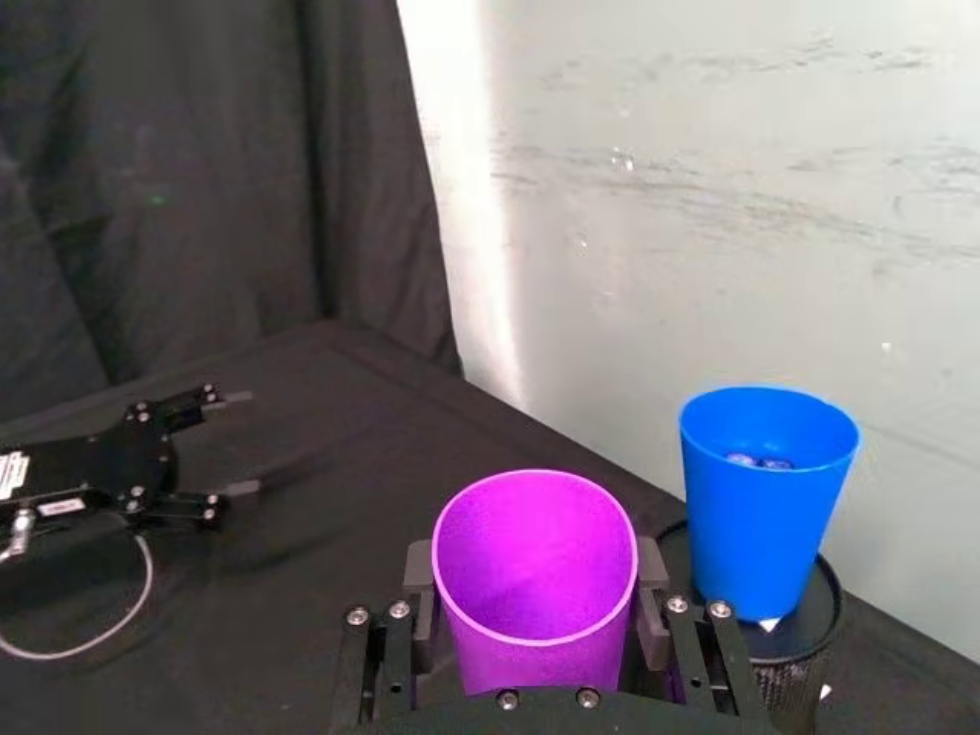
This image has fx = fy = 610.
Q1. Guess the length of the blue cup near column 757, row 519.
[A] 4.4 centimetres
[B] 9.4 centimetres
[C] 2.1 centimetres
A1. [B]

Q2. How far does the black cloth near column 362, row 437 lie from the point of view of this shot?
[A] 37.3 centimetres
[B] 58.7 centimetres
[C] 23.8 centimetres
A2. [B]

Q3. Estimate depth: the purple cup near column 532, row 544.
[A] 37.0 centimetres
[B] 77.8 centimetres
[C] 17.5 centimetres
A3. [C]

